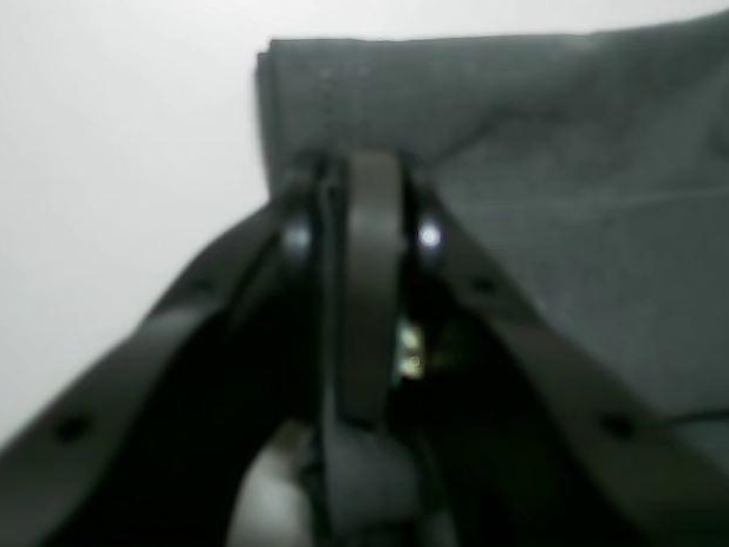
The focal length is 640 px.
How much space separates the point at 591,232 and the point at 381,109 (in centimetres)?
5.3

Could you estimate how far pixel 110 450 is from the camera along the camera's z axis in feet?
0.201

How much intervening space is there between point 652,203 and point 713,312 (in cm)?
2.9

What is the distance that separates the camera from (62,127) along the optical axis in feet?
0.394

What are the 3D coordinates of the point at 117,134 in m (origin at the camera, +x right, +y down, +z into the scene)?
(-0.048, -0.027, 0.123)

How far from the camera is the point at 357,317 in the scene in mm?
98

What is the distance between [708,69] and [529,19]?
41 millimetres

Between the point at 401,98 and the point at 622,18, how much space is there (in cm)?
5.3

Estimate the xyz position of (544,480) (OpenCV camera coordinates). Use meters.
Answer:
(0.019, 0.022, 0.070)

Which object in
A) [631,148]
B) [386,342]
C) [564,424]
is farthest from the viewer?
[631,148]

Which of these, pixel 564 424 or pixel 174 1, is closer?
pixel 564 424

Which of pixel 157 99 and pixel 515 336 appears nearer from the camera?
pixel 515 336

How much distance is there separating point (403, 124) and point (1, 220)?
80 millimetres

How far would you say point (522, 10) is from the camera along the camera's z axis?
13.2 centimetres

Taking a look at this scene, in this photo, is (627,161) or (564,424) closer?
(564,424)

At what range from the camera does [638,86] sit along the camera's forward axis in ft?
0.441

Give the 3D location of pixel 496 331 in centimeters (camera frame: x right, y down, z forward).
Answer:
(1.6, 0.7, 8.0)

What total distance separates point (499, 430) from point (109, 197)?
0.088 metres

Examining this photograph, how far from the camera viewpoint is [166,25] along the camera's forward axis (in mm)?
120

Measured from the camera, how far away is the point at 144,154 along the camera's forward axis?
0.410ft

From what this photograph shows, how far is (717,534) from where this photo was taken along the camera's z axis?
0.179 feet

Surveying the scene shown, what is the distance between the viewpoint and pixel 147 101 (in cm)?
12.3

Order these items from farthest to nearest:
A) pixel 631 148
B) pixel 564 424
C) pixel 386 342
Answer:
1. pixel 631 148
2. pixel 386 342
3. pixel 564 424
